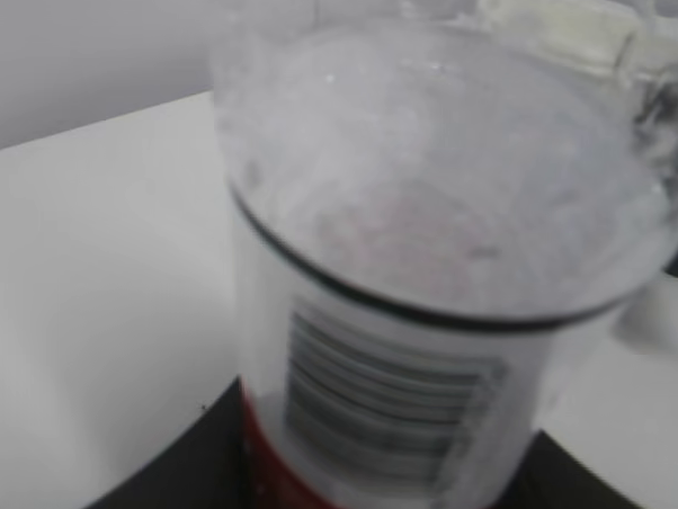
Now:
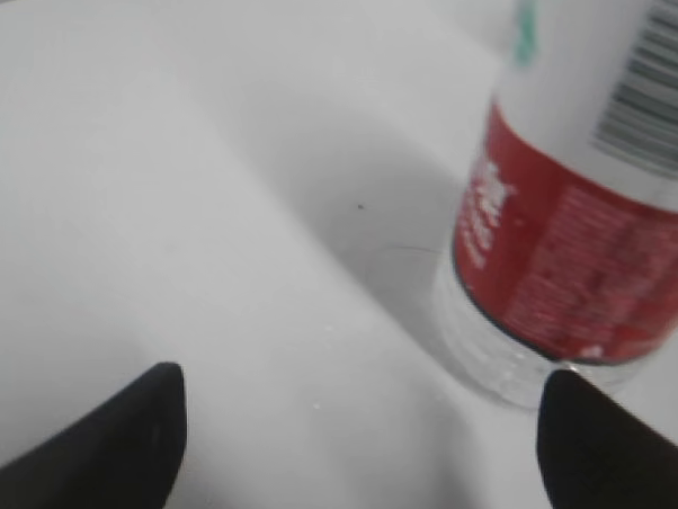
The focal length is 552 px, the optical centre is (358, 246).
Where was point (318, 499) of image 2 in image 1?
out of view
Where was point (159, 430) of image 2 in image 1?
on the gripper
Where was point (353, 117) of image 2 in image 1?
[223, 296]
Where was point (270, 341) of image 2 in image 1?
out of view
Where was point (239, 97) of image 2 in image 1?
[97, 284]
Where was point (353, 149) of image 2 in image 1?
[220, 335]
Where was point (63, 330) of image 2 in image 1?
out of view
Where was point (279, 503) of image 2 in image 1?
out of view
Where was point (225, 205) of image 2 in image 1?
[62, 426]
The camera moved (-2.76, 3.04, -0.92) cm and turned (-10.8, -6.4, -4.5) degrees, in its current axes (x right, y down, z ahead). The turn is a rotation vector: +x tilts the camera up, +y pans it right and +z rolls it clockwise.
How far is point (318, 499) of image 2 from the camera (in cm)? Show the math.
Same point in image 1: out of view, so can't triangulate
Estimated depth ≈ 14.0 cm
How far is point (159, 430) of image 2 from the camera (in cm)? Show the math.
Same point in image 1: it moves with the camera, so can't triangulate
Estimated depth ≈ 10.3 cm
